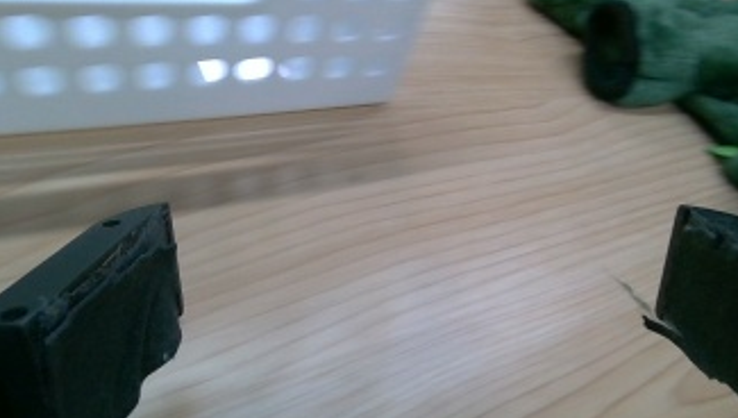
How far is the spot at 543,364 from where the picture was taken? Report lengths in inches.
Approx. 5.6 inches
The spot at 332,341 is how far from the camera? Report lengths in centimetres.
Approx. 13.2 centimetres
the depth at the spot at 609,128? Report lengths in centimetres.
Approx. 23.3 centimetres
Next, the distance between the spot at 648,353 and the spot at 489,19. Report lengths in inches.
Approx. 7.7 inches
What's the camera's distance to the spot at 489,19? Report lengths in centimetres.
Approx. 27.6 centimetres
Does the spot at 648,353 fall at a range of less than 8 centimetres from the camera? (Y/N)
N
